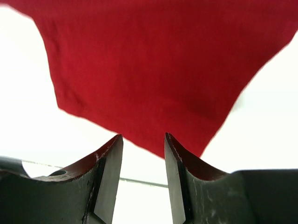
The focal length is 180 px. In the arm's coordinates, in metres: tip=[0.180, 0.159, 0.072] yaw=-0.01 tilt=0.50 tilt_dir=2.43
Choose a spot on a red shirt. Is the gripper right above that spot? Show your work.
Red shirt: at (149, 70)
Where the gripper would land: (165, 106)
Offset right in the picture ≈ -0.015 m
Offset up in the picture ≈ 0.037 m
Picture right, in the arm's axes = (cos(yaw), sin(yaw)) = (cos(-0.01), sin(-0.01)) = (1.000, -0.010)
Picture up, in the arm's axes = (-sin(yaw), cos(yaw)) = (0.010, 1.000)
Move = offset right × picture right + offset up × picture up = -0.015 × (1.000, -0.010) + 0.037 × (0.010, 1.000) = (-0.015, 0.037) m
New position = tip + move = (0.180, 0.159) + (-0.015, 0.037) = (0.165, 0.196) m
Distance to move = √((-0.015)² + 0.037²) = 0.040 m
Lined up (within 0.02 m)? 0.040 ≥ 0.02, so no
